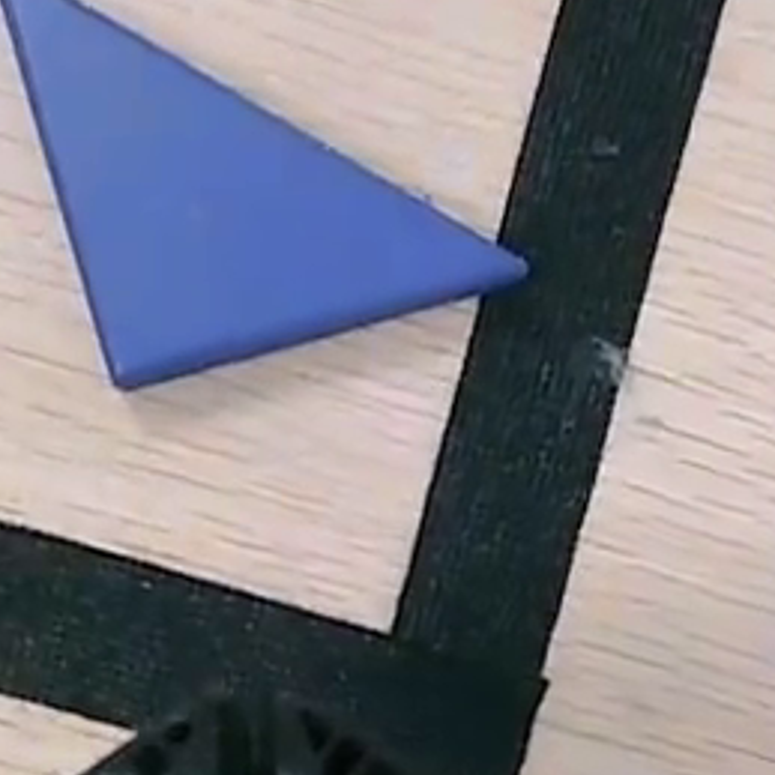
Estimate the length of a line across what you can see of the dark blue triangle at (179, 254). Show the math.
Actual size: about 3.3 cm
Endpoints: (109, 375), (264, 109)
Apparent size = sqrt((264 - 109)^2 + (375 - 109)^2) = 308 px
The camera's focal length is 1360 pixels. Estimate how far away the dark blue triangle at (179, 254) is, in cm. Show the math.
Depth = focal length * actual size / apparent size = 1360 * 3.3 / 308 = 14.6 cm
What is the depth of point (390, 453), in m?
0.157
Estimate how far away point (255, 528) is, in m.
0.156
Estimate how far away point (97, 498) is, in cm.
15.4
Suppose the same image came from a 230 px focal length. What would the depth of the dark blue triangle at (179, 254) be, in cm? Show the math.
Depth = focal length * actual size / apparent size = 230 * 3.3 / 308 = 2.5 cm
